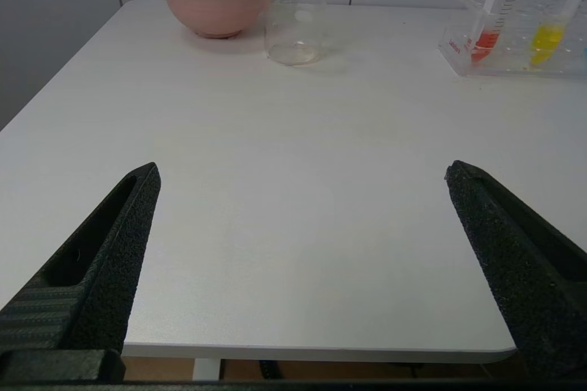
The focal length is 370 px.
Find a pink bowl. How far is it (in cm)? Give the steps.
Location: (218, 9)
Edges: (172, 11), (260, 11)
Apparent size = 260 - 172 = 88 px
Actual size ≈ 11.7 cm
Distance = focal length * actual size / apparent size = 370 * 11.7 / 88 = 49.2 cm
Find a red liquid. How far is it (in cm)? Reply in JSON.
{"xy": [489, 37], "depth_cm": 43.6}
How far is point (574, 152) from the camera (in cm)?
34.2
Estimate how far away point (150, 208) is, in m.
0.111
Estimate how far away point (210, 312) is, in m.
0.225
